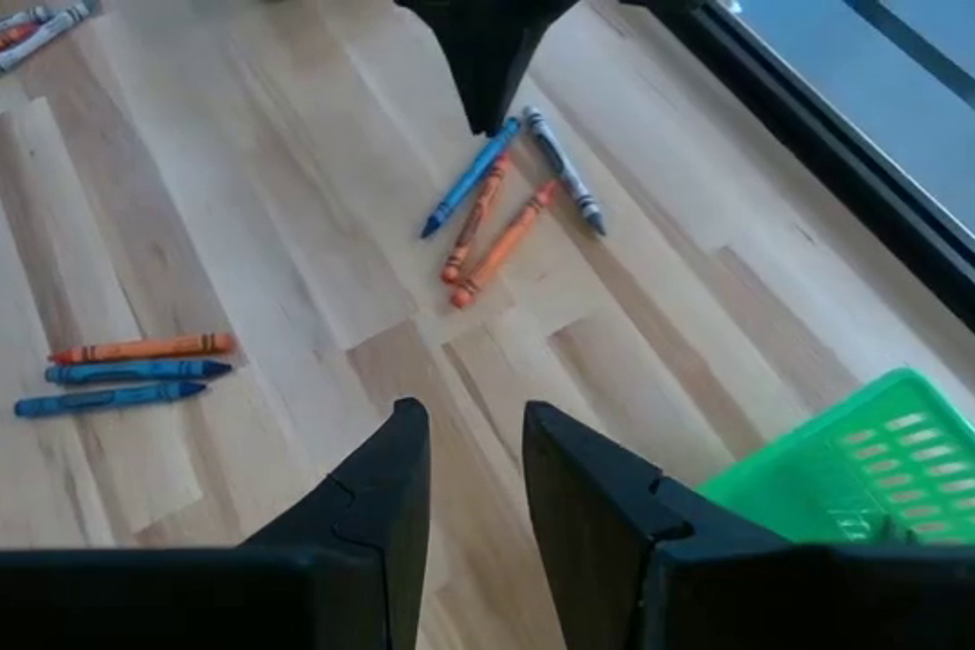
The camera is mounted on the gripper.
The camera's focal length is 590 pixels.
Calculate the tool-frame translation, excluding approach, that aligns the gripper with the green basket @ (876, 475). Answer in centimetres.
18.9 cm right / 9.7 cm down
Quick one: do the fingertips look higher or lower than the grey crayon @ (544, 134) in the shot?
Lower
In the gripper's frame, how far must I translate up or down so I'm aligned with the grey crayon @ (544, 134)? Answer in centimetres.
4.1 cm up
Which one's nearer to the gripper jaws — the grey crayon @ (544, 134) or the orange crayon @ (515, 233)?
The orange crayon
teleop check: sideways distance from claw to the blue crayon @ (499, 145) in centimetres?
3.0 cm right
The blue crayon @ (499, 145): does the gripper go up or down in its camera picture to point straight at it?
Up
